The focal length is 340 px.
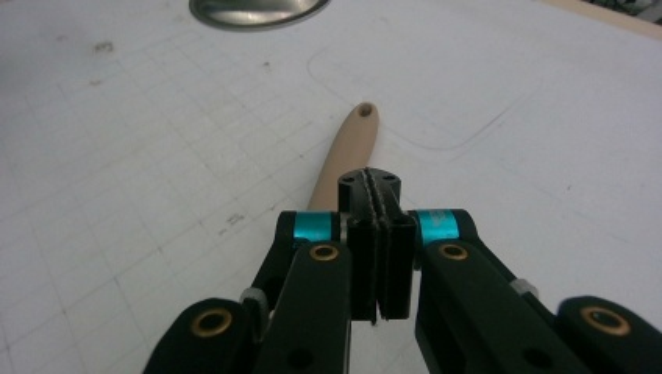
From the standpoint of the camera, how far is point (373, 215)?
0.08 m

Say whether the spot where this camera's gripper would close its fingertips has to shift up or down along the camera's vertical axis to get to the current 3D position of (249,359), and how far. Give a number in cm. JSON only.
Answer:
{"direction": "down", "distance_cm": 2.1}

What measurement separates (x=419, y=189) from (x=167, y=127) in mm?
172

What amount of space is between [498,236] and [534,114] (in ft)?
0.34

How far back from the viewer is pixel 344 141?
0.20 meters

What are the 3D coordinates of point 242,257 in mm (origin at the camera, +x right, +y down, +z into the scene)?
(-44, 36, 169)

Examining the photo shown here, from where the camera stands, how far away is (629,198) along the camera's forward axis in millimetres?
180

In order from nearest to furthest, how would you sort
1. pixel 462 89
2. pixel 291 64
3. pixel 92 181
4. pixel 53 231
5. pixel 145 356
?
pixel 145 356 < pixel 53 231 < pixel 92 181 < pixel 462 89 < pixel 291 64

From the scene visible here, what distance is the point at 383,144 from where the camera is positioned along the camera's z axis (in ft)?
0.70

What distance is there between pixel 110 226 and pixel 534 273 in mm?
218

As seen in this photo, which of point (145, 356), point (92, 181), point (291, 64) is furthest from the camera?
point (291, 64)

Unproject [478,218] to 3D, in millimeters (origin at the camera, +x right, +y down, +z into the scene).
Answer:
(77, 17, 177)

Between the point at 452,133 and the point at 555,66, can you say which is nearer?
the point at 452,133

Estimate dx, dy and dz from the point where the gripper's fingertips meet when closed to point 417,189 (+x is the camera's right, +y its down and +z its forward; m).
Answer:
(0.040, -0.005, 0.078)

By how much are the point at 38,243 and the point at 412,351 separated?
19.8 centimetres

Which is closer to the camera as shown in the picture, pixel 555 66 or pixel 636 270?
pixel 636 270

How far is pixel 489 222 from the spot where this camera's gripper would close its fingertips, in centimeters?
9.7

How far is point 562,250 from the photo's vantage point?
0.16m

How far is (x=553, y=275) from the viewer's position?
0.16 metres

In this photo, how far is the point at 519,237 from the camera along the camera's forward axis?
16.9 centimetres

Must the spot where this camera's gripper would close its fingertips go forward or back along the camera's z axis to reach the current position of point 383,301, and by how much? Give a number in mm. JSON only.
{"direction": "back", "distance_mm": 33}

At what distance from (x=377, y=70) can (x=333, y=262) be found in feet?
0.73

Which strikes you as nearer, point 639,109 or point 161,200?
point 161,200

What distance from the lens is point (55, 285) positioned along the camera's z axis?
6.50 inches

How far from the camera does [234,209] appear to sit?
18.8 cm

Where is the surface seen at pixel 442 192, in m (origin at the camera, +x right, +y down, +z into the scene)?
(0.062, 0.003, 0.188)

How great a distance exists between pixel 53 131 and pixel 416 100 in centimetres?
25.4
